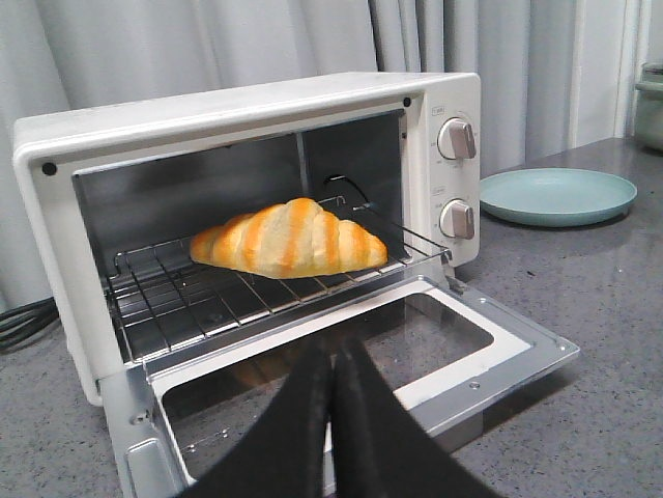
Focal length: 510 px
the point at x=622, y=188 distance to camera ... 67cm
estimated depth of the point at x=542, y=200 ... 68cm
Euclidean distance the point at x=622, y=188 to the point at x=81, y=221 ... 64cm
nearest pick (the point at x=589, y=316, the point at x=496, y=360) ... the point at x=496, y=360
